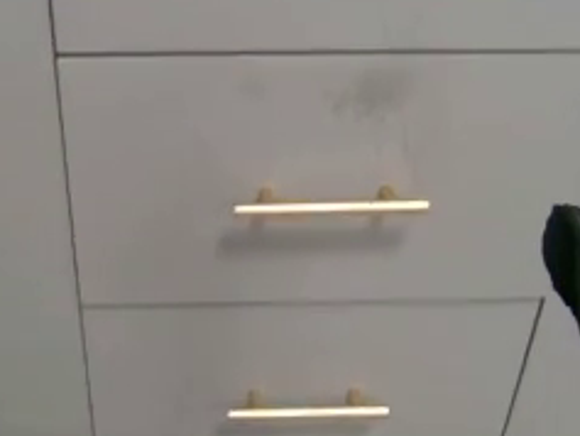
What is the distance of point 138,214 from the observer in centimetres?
64.3

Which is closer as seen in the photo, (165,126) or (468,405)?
(165,126)

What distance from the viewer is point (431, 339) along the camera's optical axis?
76.3cm

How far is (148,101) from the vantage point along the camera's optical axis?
1.936ft

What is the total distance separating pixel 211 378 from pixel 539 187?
335 mm

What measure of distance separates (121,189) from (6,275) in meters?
0.13

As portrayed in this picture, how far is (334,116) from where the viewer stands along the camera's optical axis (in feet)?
2.03

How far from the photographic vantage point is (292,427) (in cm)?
81.3

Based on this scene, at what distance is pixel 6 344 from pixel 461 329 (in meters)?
0.42

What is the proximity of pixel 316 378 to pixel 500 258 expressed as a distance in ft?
0.66

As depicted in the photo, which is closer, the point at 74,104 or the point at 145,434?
the point at 74,104

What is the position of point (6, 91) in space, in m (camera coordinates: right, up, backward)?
(-0.209, 0.093, -0.571)

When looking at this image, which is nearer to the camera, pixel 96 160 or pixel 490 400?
pixel 96 160

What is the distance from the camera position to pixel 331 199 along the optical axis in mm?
660

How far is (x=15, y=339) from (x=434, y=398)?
41.0cm

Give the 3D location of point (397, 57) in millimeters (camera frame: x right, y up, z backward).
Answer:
(75, 116, -602)

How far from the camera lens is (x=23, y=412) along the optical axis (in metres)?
0.76

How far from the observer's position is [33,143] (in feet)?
1.96

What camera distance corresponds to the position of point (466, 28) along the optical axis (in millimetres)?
599

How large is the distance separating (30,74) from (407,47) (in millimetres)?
274

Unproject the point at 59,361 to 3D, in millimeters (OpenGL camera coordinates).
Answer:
(-215, -133, -721)
